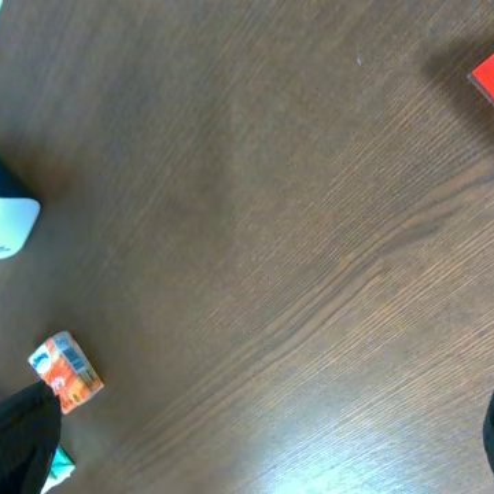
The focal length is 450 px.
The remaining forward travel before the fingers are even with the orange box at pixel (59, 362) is 29.4 cm.
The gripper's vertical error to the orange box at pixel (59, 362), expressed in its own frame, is 23.0 cm down.
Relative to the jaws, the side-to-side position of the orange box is 22.0 cm to the left.
